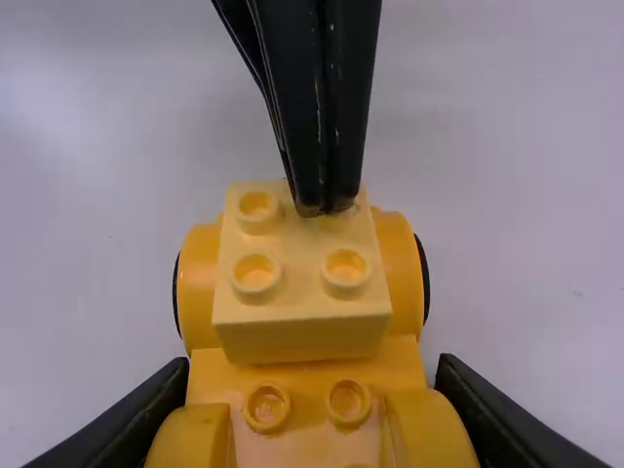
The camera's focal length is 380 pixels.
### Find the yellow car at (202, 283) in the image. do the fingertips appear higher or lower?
Lower.

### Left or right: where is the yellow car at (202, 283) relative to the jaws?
Left.

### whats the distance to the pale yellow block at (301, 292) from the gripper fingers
~3.6 cm.

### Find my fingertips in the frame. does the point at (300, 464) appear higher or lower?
Lower.

